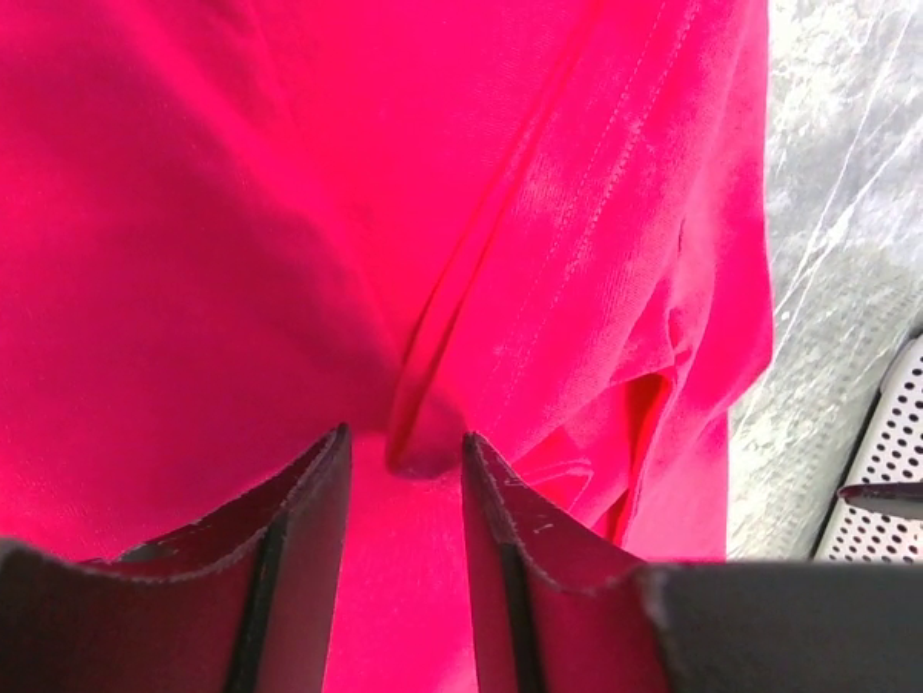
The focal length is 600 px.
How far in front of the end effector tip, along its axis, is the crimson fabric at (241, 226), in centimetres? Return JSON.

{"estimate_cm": 1.4}

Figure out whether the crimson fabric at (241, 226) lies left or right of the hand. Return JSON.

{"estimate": "left"}

